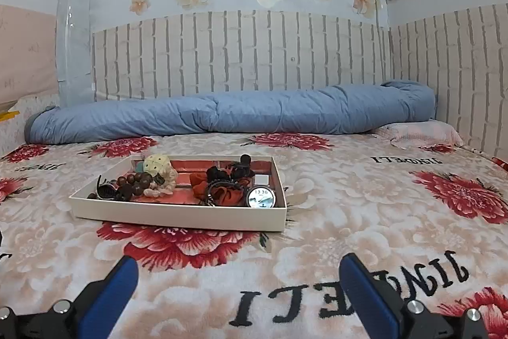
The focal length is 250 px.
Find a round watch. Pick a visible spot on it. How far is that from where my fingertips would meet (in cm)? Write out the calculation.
Where the fingertips would meet: at (239, 250), depth ≈ 12.9 cm
Round watch: at (261, 196), depth ≈ 34.6 cm
Forward = object depth - fingertip depth = 34.6 - 12.9 = 21.7 cm
Right of the fingertips ≈ 3.3 cm
Down from the fingertips ≈ -1.8 cm
Total distance = √(forward² + right² + down²) = √(21.7² + 3.3² + (-1.8)²) = 22.0 cm
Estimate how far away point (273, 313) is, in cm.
18.8
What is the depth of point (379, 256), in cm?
24.1
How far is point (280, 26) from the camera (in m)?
1.145
